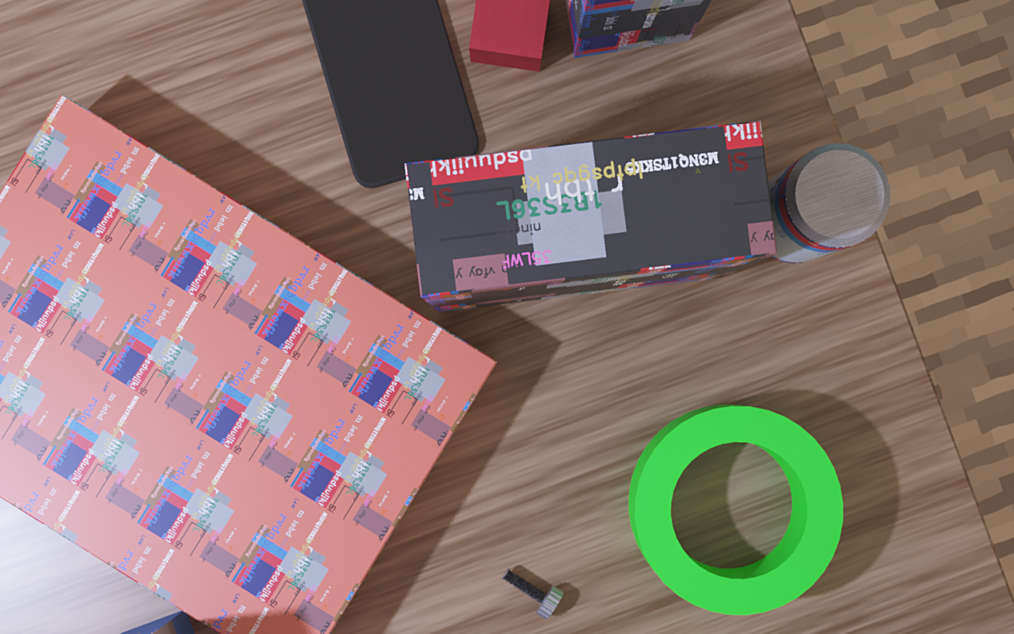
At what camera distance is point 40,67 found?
969 millimetres

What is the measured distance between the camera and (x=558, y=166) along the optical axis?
0.767m

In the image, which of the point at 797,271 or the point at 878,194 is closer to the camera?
the point at 878,194

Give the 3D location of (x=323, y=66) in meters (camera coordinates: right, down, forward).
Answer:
(-0.107, -0.146, 0.961)

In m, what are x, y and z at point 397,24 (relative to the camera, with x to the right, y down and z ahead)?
(-0.064, -0.171, 0.962)

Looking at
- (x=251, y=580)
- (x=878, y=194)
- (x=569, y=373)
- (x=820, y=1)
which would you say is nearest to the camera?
(x=878, y=194)

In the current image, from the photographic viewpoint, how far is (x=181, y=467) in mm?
906

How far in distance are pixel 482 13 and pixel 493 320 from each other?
17.7cm

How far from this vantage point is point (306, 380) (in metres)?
0.907

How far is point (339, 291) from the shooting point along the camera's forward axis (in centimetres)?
90.9

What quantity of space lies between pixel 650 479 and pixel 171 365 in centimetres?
27.2

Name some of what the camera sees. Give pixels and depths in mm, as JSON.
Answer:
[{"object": "can", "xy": [827, 202], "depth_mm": 832}, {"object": "box", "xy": [590, 216], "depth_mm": 766}]

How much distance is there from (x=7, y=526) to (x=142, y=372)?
0.140 m

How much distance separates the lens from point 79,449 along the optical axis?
0.906 metres

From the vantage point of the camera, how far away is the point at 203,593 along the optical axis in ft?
2.964

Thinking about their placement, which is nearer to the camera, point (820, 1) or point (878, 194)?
point (878, 194)

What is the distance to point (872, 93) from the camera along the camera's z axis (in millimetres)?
1900

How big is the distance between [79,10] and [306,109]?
146 mm
